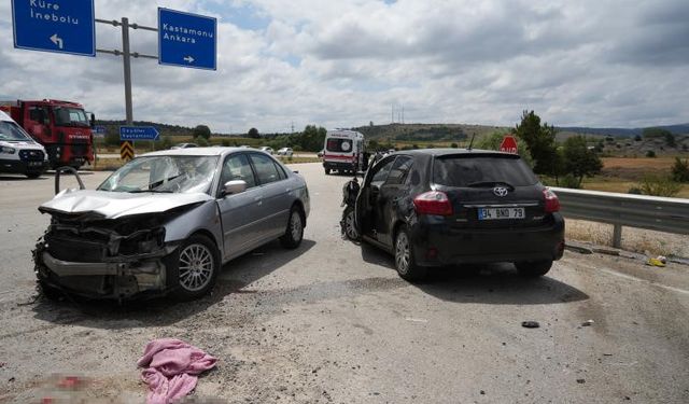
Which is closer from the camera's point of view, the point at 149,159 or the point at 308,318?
the point at 308,318

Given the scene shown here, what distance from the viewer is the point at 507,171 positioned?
19.5 feet

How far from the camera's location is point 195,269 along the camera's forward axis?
17.1ft

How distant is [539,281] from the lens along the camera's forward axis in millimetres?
6172

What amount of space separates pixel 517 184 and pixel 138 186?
428 cm

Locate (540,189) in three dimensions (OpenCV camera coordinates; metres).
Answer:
(2.24, -0.15, 5.87)

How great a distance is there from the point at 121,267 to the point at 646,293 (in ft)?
17.9

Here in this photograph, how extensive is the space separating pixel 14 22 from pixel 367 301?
18465 millimetres

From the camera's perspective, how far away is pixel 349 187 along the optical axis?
8.13m

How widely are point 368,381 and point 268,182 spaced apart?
429 centimetres

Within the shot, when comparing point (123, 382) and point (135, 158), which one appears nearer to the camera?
point (123, 382)

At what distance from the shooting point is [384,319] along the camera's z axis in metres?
4.78

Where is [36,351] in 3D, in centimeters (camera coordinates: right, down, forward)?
(-236, 115, 395)

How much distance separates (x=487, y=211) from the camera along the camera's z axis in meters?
5.54

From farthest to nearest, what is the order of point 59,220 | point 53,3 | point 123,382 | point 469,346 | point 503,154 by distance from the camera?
point 53,3 → point 503,154 → point 59,220 → point 469,346 → point 123,382

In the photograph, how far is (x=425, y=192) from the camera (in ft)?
18.8

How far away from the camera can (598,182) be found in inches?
2712

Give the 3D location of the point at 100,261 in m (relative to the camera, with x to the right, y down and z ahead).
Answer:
(-2.18, 0.53, 4.61)

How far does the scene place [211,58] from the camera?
2259 cm

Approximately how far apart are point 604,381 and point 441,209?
7.86 ft

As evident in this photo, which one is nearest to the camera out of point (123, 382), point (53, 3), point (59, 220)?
point (123, 382)

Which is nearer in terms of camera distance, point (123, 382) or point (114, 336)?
point (123, 382)

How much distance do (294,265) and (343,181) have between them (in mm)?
17782
